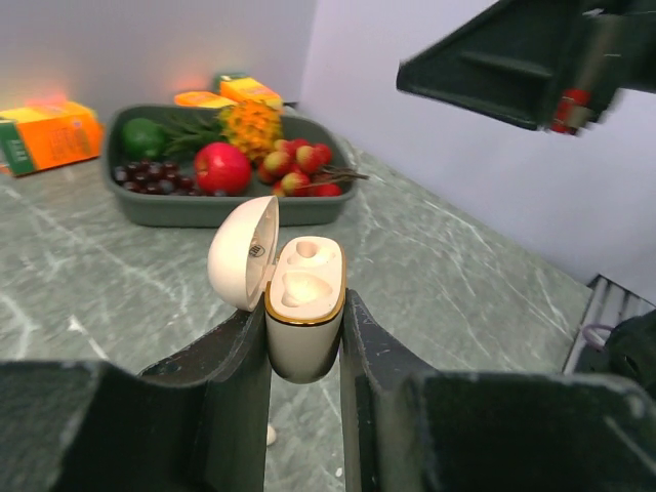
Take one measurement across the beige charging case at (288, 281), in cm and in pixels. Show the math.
Real size: about 5.0 cm
Endpoints: (235, 210), (337, 347)
Apparent size = sqrt((337 - 235)^2 + (347 - 210)^2) = 171 px
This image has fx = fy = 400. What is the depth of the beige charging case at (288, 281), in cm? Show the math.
Depth = focal length * real size / apparent size = 400 * 5.0 / 171 = 11.7 cm
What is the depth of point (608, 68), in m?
0.160
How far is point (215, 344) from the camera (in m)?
0.090
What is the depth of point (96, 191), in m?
0.554
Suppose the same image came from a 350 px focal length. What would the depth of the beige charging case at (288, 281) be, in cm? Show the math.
Depth = focal length * real size / apparent size = 350 * 5.0 / 171 = 10.2 cm
